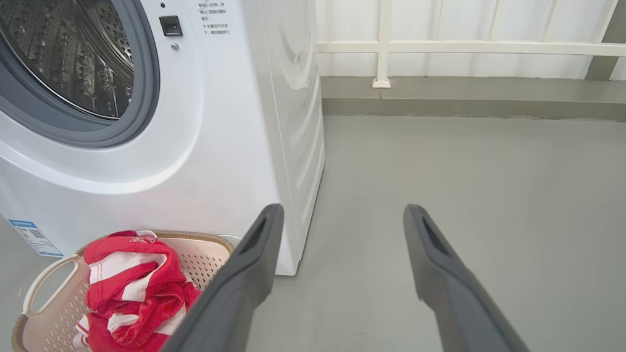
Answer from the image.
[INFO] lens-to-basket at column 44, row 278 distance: 48.2 cm
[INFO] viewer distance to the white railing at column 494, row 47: 114.5 cm
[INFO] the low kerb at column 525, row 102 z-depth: 108.7 cm
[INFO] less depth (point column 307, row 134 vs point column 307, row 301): Point column 307, row 301
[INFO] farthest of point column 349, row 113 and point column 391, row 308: Point column 349, row 113
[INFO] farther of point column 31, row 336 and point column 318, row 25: Point column 318, row 25
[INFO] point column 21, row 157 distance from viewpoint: 53.6 cm
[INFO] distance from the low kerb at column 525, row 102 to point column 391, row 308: 99.7 cm
